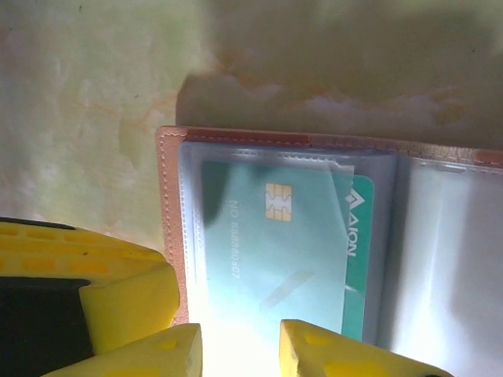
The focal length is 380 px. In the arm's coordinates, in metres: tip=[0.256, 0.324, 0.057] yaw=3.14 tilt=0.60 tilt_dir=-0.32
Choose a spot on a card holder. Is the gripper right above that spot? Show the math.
Card holder: pixel (462, 302)
Spot straight below the gripper: (290, 289)
Offset right in the picture ≈ 0.045 m
Offset up in the picture ≈ 0.007 m, after correcting for the viewing angle (in raw pixels, the point is below the landing spot)
Picture right, in the arm's axes = (cos(yaw), sin(yaw)) = (cos(3.14), sin(3.14)) = (-1.000, 0.002)
Picture up, in the arm's axes = (-sin(yaw), cos(yaw)) = (-0.002, -1.000)
Move = offset right × picture right + offset up × picture up = 0.045 × (-1.000, 0.002) + 0.007 × (-0.002, -1.000) = (-0.045, -0.007) m
Goal = tip + move = (0.256, 0.324) + (-0.045, -0.007) = (0.211, 0.317) m
Distance to move = √((-0.045)² + (-0.007)²) = 0.046 m
Lined up (within 0.02 m)? 0.046 ≥ 0.02, so no
